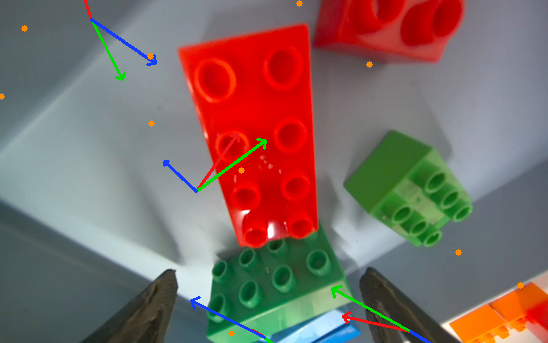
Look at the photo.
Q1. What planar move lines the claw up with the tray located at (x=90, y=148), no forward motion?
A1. The move is 2.5 inches left and 2.5 inches up.

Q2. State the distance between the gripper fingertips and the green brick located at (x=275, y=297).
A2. About 0.5 inches straight-line.

